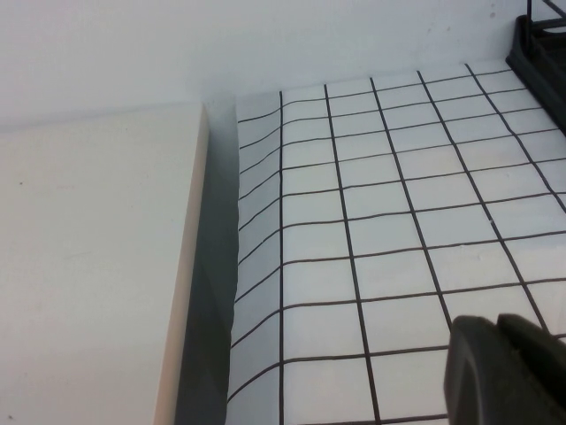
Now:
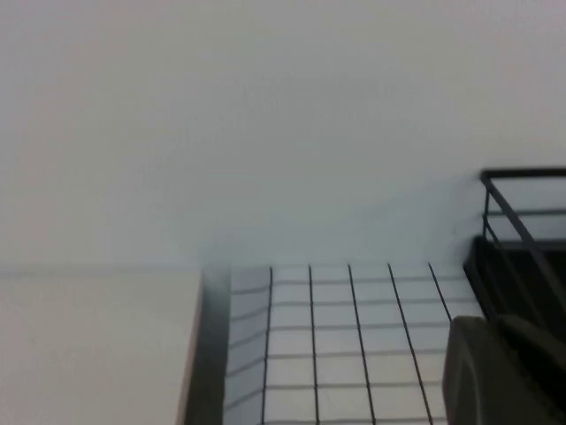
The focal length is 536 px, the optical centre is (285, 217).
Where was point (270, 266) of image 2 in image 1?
[279, 91]
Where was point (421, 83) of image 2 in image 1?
out of view
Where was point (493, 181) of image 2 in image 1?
out of view
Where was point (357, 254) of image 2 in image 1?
[379, 61]
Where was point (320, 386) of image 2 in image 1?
[346, 186]
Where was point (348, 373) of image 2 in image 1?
[377, 171]
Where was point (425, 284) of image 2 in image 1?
[463, 82]
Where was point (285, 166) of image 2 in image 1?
out of view
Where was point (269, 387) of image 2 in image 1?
[286, 195]
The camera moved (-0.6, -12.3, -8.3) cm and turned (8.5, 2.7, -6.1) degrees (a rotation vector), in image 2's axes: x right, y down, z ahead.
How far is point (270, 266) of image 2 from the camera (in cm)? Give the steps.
Same point in image 1: (279, 91)
Lens distortion: small
With the camera's turn undone = (279, 91) rotated by (-8.5, -2.7, 6.1) degrees = (263, 171)
Shift in y = 171 - 266 = -95 px
Pixels from centre = 171 - 217 = -46 px
Depth = (focal length × move down - pixels from centre × move ahead) / shift = (536 × (-12.3) - (-46) × (-8.3)) / (-95) = (-6592.8 - 381.8) / (-95) = -6974.6 / (-95) = 73.4 cm
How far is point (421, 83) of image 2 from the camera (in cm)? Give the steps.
Same point in image 1: out of view, so can't triangulate
Estimated depth ≈ 59.1 cm
